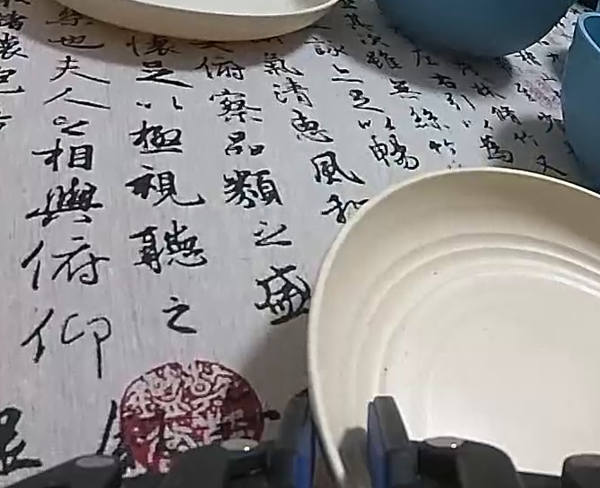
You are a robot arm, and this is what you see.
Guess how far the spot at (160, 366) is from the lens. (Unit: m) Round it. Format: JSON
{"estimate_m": 0.19}
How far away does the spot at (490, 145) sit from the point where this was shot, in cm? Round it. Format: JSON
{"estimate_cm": 35}
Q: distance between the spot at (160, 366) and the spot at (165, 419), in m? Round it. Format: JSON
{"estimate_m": 0.02}
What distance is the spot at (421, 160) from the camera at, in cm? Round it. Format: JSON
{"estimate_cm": 31}
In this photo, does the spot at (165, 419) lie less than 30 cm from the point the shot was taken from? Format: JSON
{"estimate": true}
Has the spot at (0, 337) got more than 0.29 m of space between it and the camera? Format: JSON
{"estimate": false}
